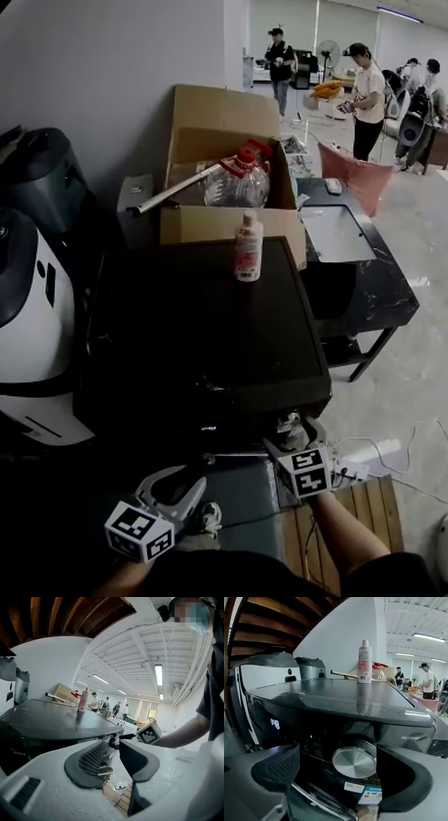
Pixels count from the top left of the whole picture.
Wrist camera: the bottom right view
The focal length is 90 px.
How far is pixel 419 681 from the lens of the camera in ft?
15.58

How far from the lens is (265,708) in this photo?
7.61 inches

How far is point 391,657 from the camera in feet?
15.13

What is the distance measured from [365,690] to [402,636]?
4377mm

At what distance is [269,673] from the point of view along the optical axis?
520 mm

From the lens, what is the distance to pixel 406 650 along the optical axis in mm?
3593

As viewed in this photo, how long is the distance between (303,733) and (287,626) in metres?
1.80

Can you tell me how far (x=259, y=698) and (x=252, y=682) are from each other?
0.48 metres

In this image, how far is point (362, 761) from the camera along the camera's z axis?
0.343 ft

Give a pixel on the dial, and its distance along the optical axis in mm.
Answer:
[355, 762], 108 mm

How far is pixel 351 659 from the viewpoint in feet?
4.53

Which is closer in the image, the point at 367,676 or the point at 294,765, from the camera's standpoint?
the point at 294,765

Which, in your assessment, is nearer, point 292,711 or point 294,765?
point 294,765

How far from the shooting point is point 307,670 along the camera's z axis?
1.09 meters

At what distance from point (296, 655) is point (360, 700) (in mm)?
2027

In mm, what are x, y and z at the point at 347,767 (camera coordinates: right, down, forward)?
(15, 81, 115)

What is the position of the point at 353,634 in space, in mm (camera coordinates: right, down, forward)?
(285, -1201, 1196)

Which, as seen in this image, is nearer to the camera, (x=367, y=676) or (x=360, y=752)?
(x=360, y=752)
